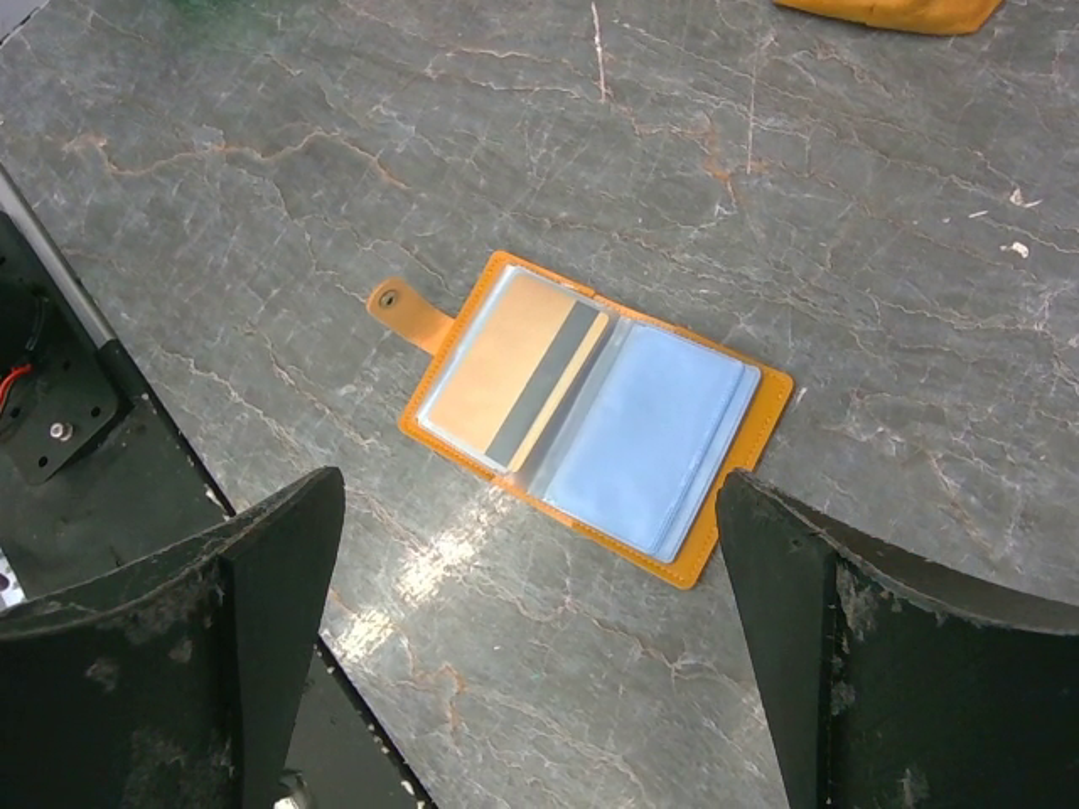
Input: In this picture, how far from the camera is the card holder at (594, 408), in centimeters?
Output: 30 centimeters.
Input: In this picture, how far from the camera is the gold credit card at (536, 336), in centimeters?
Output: 32 centimeters.
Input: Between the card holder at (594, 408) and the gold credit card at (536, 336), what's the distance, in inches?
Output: 2 inches.
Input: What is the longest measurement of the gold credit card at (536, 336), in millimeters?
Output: 88 millimeters.
